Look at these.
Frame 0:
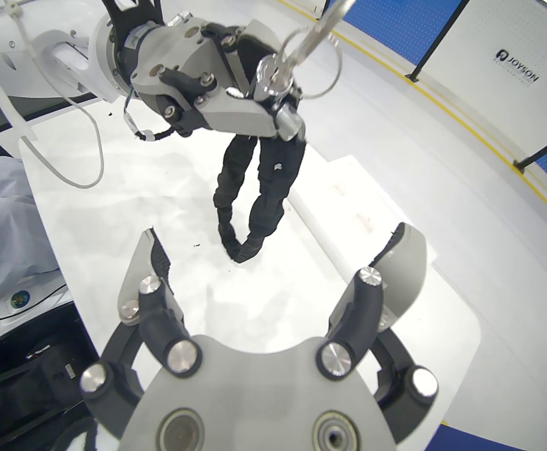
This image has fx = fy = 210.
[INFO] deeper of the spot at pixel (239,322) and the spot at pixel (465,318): the spot at pixel (465,318)
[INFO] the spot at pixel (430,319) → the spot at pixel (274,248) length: 0.36 meters
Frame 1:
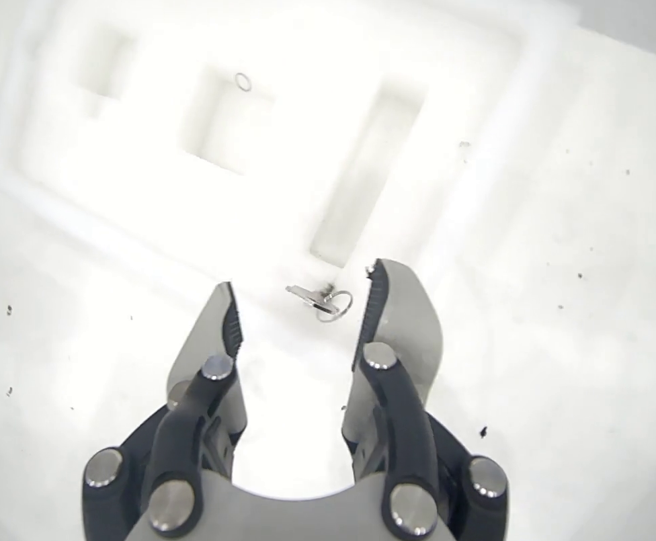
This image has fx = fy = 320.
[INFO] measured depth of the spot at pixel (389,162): 0.17 meters
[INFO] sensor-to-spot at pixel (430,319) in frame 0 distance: 0.40 meters
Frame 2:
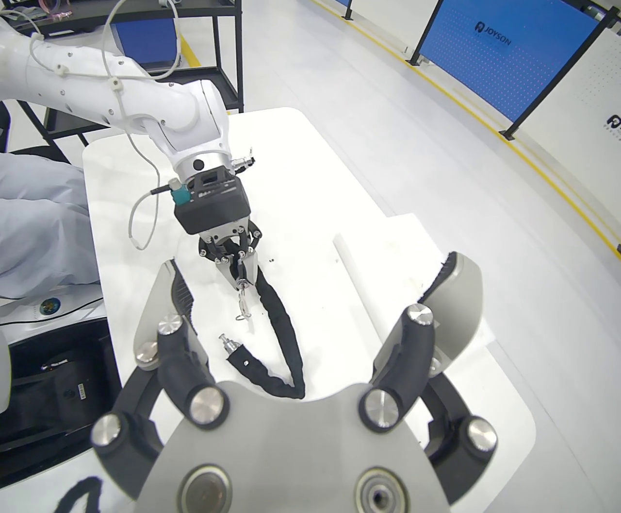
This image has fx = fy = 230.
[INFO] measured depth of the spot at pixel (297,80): 2.10 meters
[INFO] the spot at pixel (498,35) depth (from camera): 2.18 meters
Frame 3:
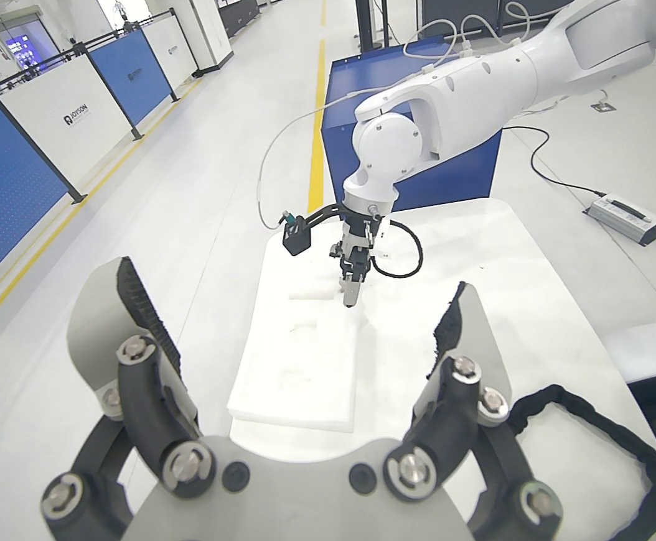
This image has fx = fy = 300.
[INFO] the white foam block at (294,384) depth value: 0.48 meters
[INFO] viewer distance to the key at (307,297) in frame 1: 0.18 meters
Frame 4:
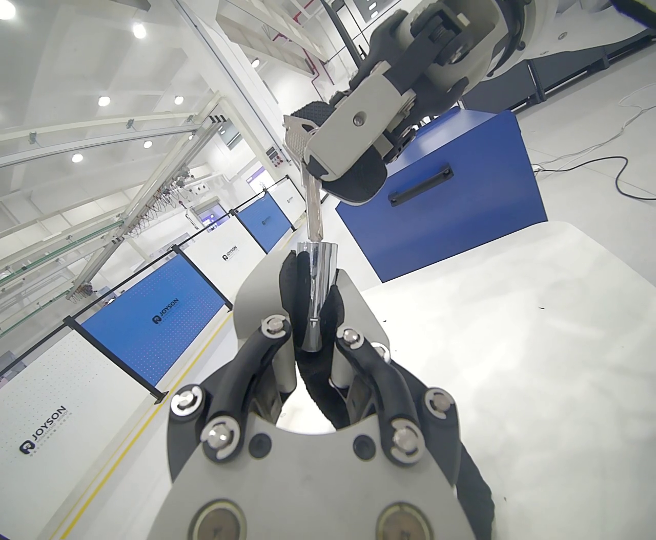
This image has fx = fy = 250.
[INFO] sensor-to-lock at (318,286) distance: 0.12 meters
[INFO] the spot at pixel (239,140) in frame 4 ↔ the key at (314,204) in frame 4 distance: 7.63 meters
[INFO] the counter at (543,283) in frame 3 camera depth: 0.56 meters
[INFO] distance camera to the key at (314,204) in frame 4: 0.12 meters
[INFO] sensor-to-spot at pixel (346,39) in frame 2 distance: 2.90 meters
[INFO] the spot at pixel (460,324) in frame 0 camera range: 0.40 meters
